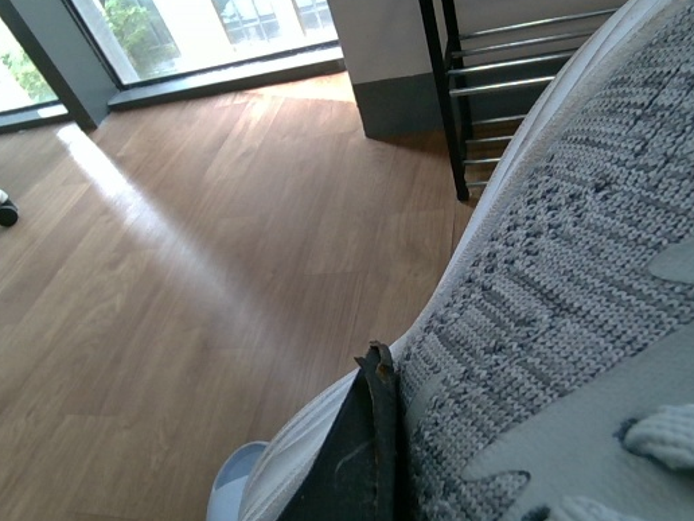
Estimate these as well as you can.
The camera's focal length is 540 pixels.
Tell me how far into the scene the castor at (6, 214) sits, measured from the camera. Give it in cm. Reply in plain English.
Estimated at 127.2 centimeters.
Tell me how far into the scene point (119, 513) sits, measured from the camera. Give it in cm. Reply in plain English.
Estimated at 63.2 centimeters.
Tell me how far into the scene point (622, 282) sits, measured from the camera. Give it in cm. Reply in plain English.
Estimated at 7.0 centimeters.
